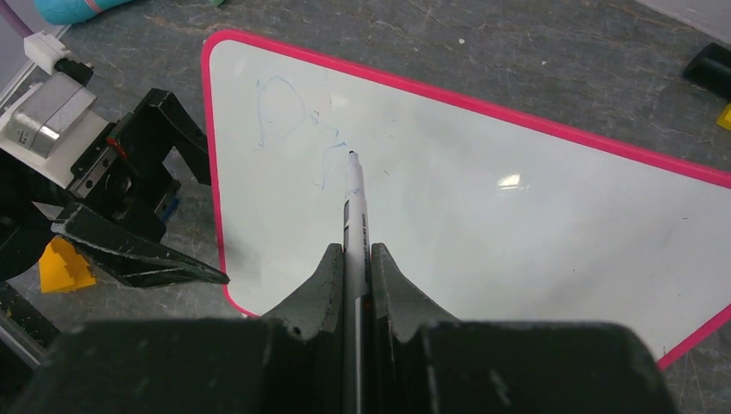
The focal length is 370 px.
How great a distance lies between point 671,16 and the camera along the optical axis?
0.425 metres

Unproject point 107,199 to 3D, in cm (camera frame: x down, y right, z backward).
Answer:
(-0.7, -19.9, -28.6)

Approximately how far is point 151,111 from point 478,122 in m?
0.255

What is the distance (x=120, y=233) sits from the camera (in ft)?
0.859

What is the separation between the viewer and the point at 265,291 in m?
0.355

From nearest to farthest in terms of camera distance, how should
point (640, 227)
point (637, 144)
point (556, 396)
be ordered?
point (556, 396) → point (640, 227) → point (637, 144)

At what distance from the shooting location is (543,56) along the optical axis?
432mm

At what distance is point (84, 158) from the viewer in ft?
0.855

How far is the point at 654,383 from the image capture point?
31 mm

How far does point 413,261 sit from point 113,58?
1.610 ft

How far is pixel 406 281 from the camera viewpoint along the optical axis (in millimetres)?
103

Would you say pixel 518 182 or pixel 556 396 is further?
pixel 518 182

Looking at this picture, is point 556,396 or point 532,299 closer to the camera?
point 556,396

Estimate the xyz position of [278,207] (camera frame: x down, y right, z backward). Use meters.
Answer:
(-0.001, -0.066, -0.287)

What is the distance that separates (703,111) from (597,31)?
14.3cm

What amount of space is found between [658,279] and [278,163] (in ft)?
0.813

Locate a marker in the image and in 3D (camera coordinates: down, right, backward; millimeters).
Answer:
(355, 198), at (-4, -3, -156)

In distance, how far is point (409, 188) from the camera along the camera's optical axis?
238 mm
